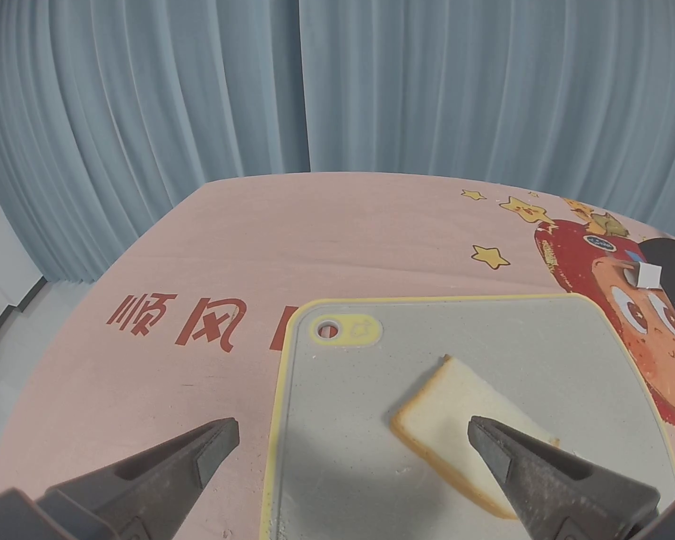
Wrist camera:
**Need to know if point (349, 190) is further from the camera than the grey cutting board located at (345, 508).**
Yes

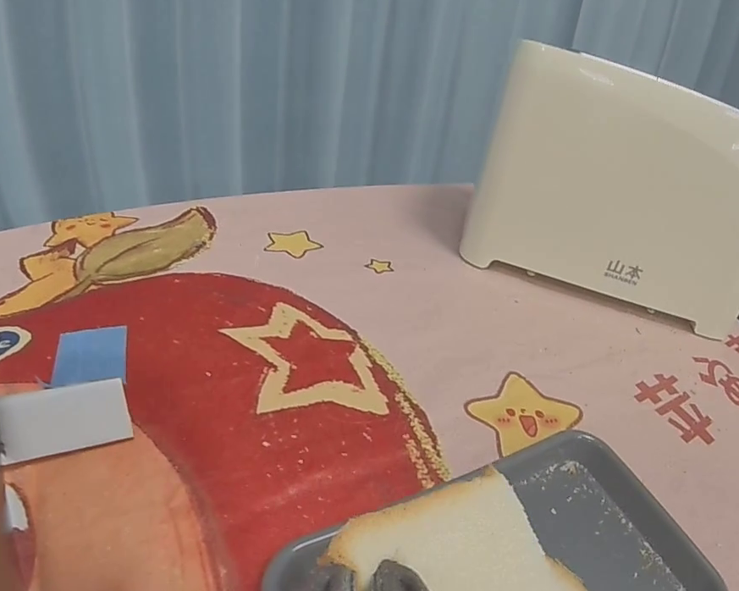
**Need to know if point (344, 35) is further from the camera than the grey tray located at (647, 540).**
Yes

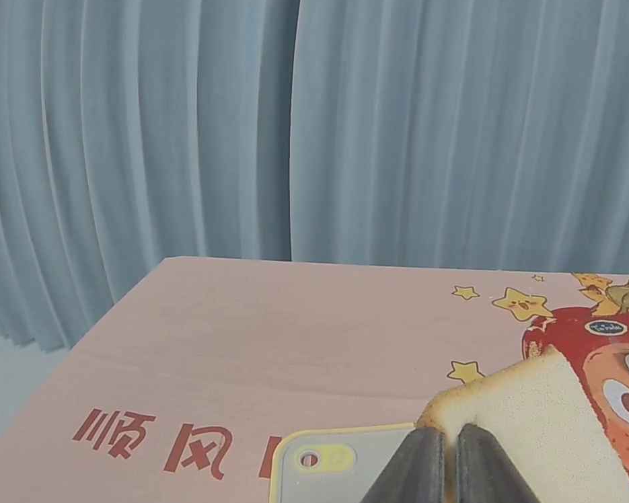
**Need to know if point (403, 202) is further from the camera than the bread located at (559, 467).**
Yes

